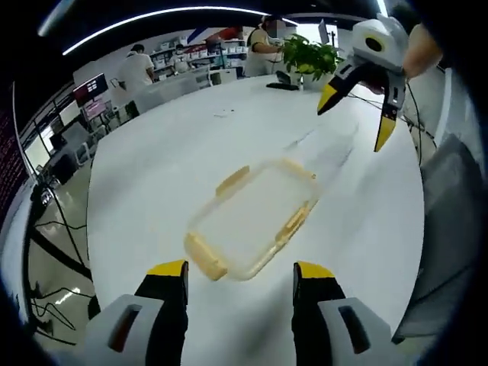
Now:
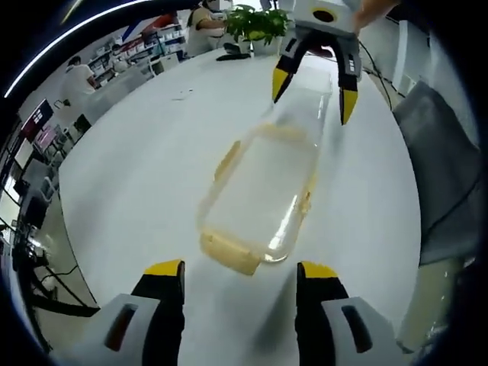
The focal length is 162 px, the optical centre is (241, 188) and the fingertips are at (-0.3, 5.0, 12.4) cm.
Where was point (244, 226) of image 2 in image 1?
[225, 239]
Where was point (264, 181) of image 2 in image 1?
[257, 207]
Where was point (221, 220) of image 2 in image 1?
[208, 229]
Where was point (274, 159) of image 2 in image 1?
[274, 191]
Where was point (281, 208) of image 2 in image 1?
[262, 234]
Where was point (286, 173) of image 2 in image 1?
[280, 205]
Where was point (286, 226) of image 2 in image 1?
[259, 250]
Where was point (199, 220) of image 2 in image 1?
[191, 223]
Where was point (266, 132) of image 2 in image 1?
[279, 165]
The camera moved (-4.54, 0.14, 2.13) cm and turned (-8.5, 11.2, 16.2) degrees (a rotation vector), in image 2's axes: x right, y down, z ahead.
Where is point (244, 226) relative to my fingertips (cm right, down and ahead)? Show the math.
Same point in image 1: (225, 239)
Lens distortion: small
Without the rotation = (225, 239) rotated by (8.5, -11.2, -16.2) degrees = (205, 222)
Parallax in x = 205 − 244 = -39 px
Pixels from centre = 205 − 241 = -36 px
Depth = (focal length × move right − pixels from centre × move ahead) ÷ parallax = (162 × (-4.54) − (-36) × 2.13) ÷ (-39) = (-735.48 − (-76.68)) ÷ (-39) = -658.8 ÷ (-39) = 16.9 cm
Right of the camera = (x − centre x) × depth ÷ focal length = (244 − 241) × 16.9 ÷ 162 = 0.3 cm
Down from the camera = (y − centre y) × depth ÷ focal length = (226 − 188) × 16.9 ÷ 162 = 4.0 cm
From the fingertips = (right, down, depth) − fingertips = (0.3, 4.0, 16.9) − (-0.3, 5.0, 12.4) = (0.6, -1.0, 4.5) cm
Would closing now pinch that exact spot? no
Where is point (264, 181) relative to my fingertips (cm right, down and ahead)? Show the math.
Same point in image 1: (257, 207)
Lens distortion: small
Without the rotation = (257, 207) rotated by (8.5, -11.2, -16.2) degrees = (227, 182)
Parallax in x = 227 − 264 = -37 px
Pixels from centre = 227 − 241 = -14 px
Depth = (focal length × move right − pixels from centre × move ahead) ÷ parallax = (162 × (-4.54) − (-14) × 2.13) ÷ (-37) = (-735.48 − (-29.82)) ÷ (-37) = -705.66 ÷ (-37) = 19.1 cm
Right of the camera = (x − centre x) × depth ÷ focal length = (264 − 241) × 19.1 ÷ 162 = 2.7 cm
Down from the camera = (y − centre y) × depth ÷ focal length = (181 − 188) × 19.1 ÷ 162 = -0.8 cm
From the fingertips = (right, down, depth) − fingertips = (2.7, -0.8, 19.1) − (-0.3, 5.0, 12.4) = (3.0, -5.8, 6.7) cm
Would closing now pinch that exact spot? no
